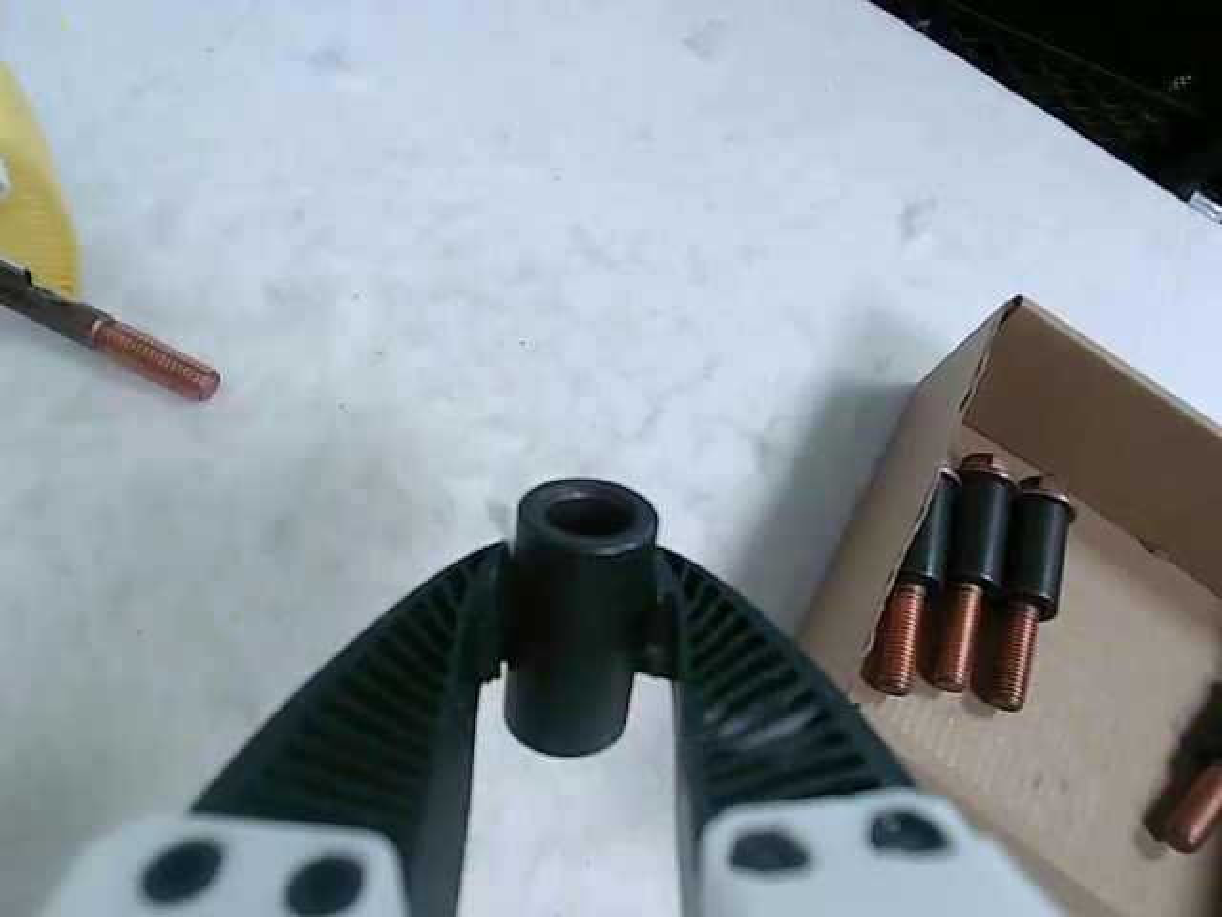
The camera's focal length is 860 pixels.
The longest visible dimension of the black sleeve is 1.7 inches.
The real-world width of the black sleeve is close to 0.9 inches.
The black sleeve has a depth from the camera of 4.7 inches.
